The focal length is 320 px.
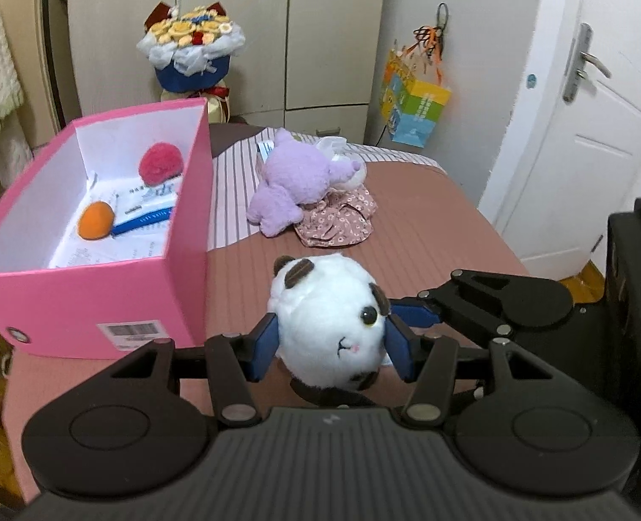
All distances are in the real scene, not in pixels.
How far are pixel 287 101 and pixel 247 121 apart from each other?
15.7cm

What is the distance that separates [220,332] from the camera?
247 millimetres

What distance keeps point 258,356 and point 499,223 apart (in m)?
0.874

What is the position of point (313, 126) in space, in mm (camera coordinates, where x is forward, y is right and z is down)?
(1117, -30, -506)

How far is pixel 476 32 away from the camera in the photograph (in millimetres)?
550

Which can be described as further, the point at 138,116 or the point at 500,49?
the point at 500,49

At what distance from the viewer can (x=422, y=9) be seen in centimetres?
70.6

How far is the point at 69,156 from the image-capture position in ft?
0.993

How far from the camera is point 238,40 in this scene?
61.4 cm

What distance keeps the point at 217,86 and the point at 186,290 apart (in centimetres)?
72.0

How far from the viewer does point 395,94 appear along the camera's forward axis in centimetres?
79.0

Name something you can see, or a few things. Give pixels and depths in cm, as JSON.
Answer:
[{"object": "pink box", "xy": [93, 300], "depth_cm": 15.8}, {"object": "round plush toy", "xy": [330, 321], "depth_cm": 14.6}]

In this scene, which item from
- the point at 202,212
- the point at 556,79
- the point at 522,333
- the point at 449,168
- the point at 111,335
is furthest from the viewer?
the point at 449,168

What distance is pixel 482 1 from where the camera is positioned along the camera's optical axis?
488mm

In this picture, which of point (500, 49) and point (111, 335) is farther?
point (500, 49)

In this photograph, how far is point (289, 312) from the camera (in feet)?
0.504

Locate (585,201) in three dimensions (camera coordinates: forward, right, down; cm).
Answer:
(81.0, 93.8, -19.8)

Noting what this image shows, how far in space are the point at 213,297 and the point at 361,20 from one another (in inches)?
42.29
